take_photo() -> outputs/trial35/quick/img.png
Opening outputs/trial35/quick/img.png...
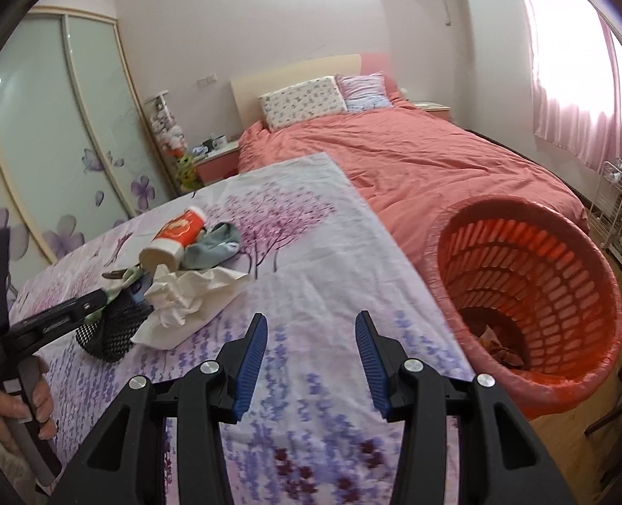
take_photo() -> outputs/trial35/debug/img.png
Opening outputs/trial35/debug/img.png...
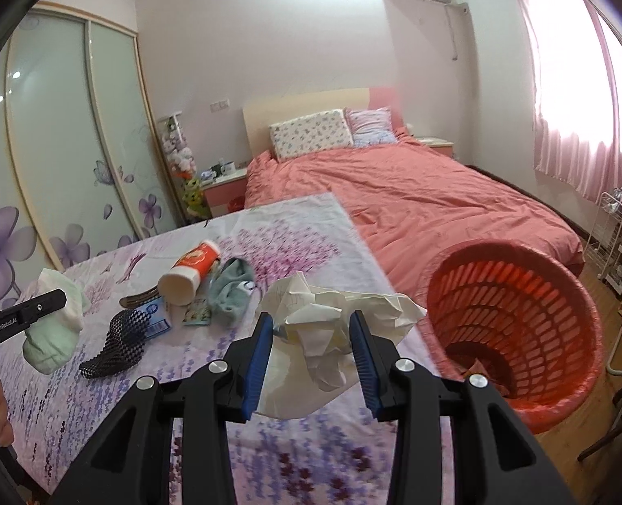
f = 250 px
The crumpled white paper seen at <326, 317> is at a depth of 4.1 inches.
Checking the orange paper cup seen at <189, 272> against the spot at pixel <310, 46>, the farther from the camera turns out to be the spot at pixel <310, 46>.
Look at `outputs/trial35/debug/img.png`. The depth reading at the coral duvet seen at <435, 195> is 40.6 inches.
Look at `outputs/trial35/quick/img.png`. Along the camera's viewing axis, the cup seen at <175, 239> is 8.9 inches out.
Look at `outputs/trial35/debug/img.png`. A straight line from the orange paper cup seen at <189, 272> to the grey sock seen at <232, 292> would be 2.1 inches long.
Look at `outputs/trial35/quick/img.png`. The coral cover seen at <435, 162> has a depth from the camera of 36.1 inches.
